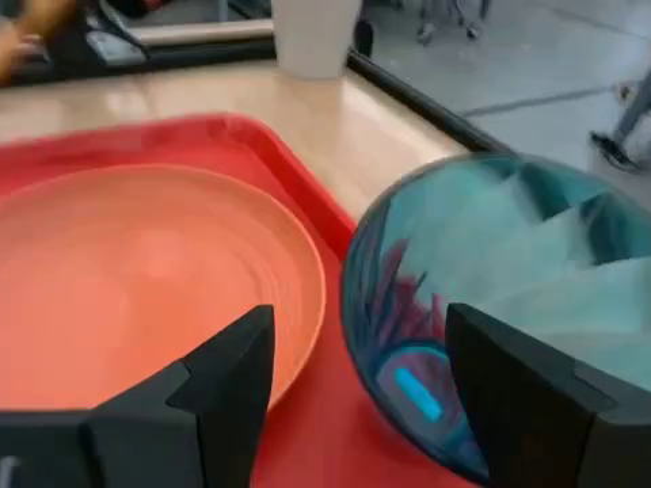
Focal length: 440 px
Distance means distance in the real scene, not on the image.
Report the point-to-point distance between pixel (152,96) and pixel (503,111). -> 260.2 centimetres.
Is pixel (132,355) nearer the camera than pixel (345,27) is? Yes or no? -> Yes.
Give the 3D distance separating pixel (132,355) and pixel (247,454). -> 20.1 centimetres.
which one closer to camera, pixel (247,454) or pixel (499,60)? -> Pixel (247,454).
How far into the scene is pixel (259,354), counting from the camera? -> 8.7 centimetres.
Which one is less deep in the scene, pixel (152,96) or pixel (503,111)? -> Pixel (152,96).
